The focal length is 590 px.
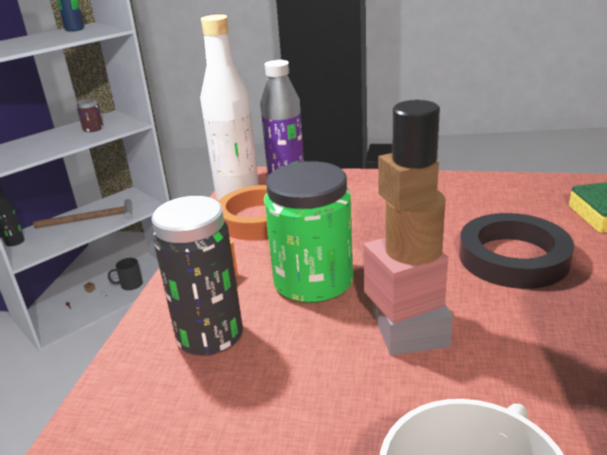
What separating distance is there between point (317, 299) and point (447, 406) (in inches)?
10.22

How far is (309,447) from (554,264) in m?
0.303

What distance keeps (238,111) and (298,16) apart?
1.496 meters

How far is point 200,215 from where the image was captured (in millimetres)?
473

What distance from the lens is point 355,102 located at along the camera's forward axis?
7.241 ft

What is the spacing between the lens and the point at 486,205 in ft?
2.401

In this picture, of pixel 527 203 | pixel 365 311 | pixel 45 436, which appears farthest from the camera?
pixel 527 203

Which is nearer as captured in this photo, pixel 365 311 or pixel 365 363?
pixel 365 363

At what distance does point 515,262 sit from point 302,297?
0.212 meters

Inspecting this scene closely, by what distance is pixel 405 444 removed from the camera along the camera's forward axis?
32.3cm

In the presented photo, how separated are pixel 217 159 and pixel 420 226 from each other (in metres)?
0.366

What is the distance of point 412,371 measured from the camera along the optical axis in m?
0.492

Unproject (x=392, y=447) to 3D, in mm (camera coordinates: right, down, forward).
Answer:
(46, 116, 309)

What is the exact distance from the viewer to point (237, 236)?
0.697 meters

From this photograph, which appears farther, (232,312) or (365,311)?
(365,311)

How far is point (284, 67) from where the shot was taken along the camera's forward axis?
74.4 centimetres

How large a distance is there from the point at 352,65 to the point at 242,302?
1.703 meters

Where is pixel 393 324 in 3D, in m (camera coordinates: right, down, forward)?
(0.075, 0.081, 0.493)

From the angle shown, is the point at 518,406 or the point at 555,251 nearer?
the point at 518,406

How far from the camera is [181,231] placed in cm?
45.8

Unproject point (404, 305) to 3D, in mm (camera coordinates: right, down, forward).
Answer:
(84, 65, 489)

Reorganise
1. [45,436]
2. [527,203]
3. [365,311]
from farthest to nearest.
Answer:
[527,203], [365,311], [45,436]

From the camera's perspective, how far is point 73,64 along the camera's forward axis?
224.2cm
